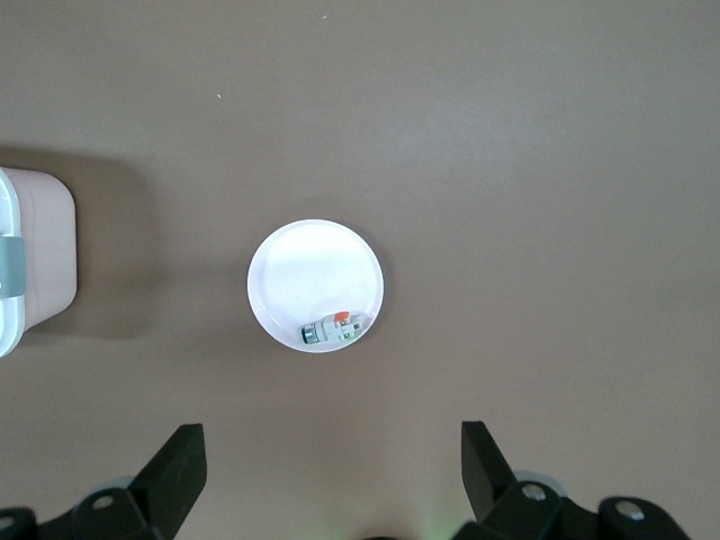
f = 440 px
What's the minimum gripper opening that fits around the pink plate?
[1] 0.028 meters
[2] 0.183 meters
[3] 0.098 meters
[4] 0.053 meters
2

Estimate the camera's range to the white box.
[1] 2.438 meters
[2] 1.121 meters
[3] 0.516 meters
3

Depth to the pink plate, please.
[1] 1.267 meters
[2] 0.598 meters
2

